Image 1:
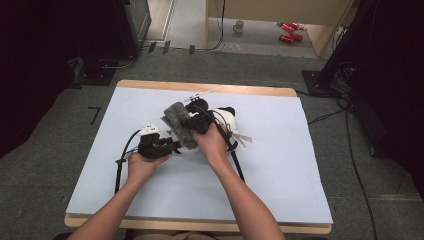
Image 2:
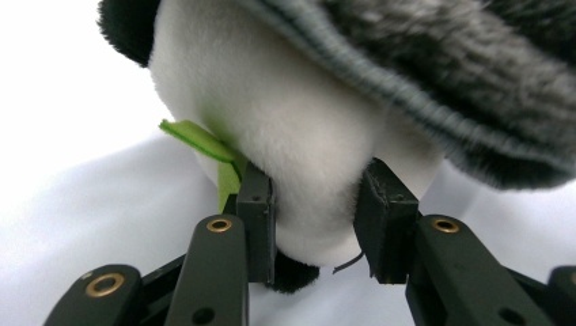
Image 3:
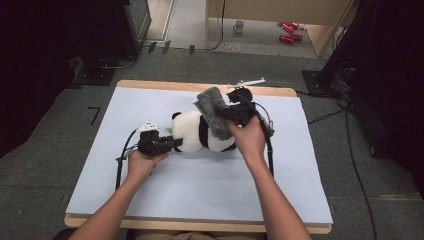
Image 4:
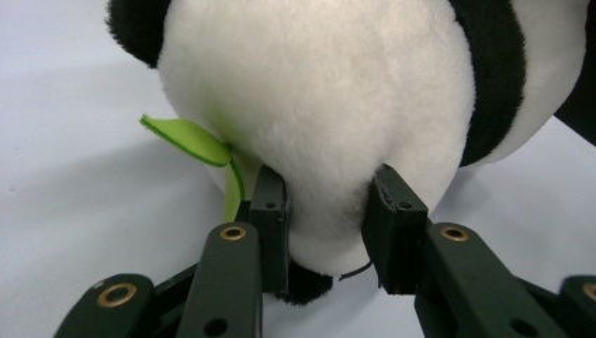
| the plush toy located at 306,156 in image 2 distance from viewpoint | 86 millimeters |
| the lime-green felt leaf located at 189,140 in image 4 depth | 88 millimeters |
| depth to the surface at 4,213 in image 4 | 113 millimeters |
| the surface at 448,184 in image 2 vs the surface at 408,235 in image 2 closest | the surface at 408,235 in image 2 |
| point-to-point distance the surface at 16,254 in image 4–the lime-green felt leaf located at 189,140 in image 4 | 80 millimeters |
